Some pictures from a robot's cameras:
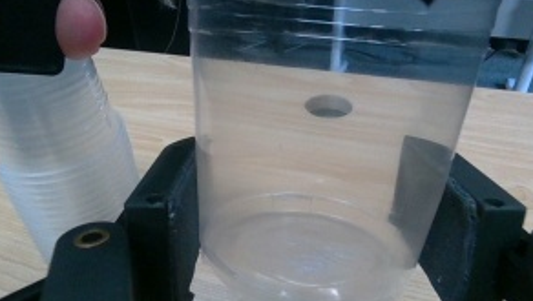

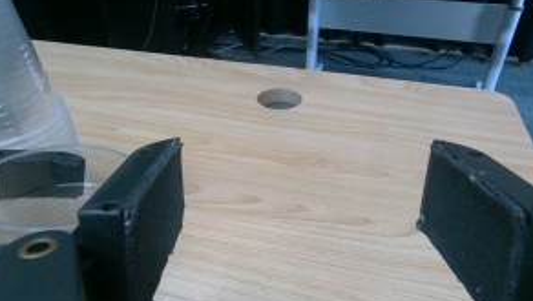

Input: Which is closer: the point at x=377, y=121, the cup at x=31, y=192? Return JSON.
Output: {"value": "cup at x=31, y=192"}
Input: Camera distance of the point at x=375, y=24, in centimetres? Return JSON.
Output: {"value_cm": 165.4}
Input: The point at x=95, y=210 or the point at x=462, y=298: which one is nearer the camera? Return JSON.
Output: {"value": "point at x=95, y=210"}
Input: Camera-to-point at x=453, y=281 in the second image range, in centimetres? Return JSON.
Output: {"value_cm": 24.7}
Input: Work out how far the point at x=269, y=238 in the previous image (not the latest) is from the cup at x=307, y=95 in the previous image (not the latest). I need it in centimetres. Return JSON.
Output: {"value_cm": 2.9}
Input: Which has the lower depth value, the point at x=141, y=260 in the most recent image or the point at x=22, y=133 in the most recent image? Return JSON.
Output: {"value": "point at x=141, y=260 in the most recent image"}
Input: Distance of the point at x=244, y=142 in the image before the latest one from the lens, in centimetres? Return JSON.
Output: {"value_cm": 7.0}
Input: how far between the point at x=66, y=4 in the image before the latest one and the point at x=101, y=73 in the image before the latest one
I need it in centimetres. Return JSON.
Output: {"value_cm": 44.9}
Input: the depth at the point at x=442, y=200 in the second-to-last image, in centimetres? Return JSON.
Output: {"value_cm": 8.2}
